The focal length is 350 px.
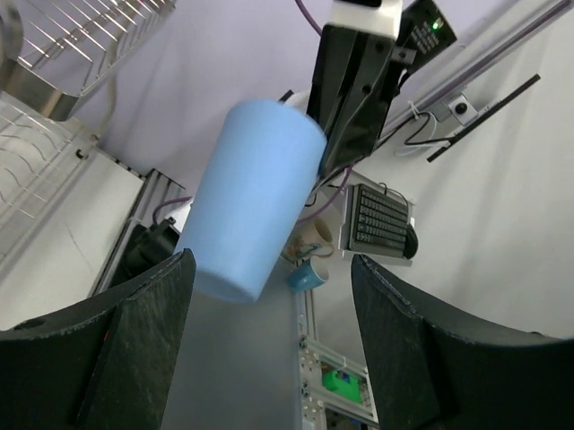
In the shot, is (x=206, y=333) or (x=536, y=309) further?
(x=536, y=309)

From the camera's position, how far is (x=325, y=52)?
28.0 cm

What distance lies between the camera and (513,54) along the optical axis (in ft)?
2.52

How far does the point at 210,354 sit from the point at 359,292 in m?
0.62

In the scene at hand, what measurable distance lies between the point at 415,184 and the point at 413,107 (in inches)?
11.58

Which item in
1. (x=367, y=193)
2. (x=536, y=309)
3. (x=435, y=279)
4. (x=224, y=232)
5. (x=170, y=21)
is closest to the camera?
(x=224, y=232)

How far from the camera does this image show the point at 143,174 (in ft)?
2.82

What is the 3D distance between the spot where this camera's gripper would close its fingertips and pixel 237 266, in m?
0.06

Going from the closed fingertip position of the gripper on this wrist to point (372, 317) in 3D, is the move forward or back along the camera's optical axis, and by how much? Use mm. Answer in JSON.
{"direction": "back", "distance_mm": 34}

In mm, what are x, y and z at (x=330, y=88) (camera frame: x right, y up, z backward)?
(35, 101, -275)

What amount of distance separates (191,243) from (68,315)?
13.2cm

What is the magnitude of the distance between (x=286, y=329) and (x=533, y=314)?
1192mm

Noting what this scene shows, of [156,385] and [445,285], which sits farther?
[445,285]

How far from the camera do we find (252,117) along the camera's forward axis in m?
0.24

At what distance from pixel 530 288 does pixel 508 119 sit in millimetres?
807

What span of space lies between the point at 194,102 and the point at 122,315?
28.88 inches

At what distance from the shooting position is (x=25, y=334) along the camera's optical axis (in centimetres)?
6.3

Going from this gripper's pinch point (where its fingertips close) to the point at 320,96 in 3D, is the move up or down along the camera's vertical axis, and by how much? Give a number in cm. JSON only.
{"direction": "up", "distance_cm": 12.0}

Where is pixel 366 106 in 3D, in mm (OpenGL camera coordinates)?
(67, 93, -293)

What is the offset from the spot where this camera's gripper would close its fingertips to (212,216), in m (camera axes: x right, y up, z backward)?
(-0.039, 0.018, -0.067)

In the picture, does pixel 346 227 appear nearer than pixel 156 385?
No

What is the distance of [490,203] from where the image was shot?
105.1 cm

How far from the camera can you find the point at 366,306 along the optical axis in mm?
124

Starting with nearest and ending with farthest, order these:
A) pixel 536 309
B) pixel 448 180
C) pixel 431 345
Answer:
pixel 431 345 < pixel 448 180 < pixel 536 309

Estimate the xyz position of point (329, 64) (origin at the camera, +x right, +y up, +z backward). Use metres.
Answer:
(0.035, 0.121, -0.277)

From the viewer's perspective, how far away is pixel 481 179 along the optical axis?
0.99m

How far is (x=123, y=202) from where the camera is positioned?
0.74 meters
